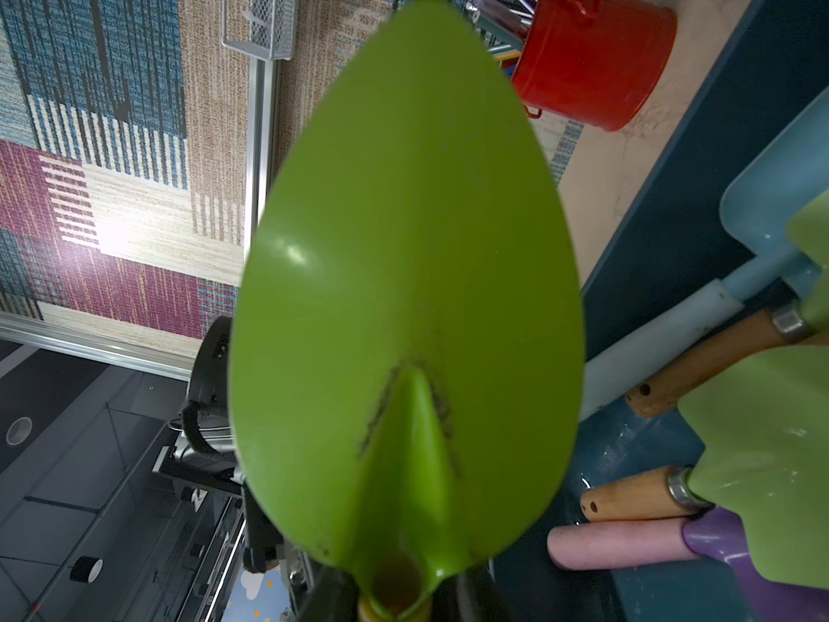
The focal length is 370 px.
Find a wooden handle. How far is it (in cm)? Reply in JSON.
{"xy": [753, 334], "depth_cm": 16.7}
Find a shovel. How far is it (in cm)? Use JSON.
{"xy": [794, 165], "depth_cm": 15.2}
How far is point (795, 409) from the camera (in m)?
0.135
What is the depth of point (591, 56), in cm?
30.3
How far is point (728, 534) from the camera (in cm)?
17.1
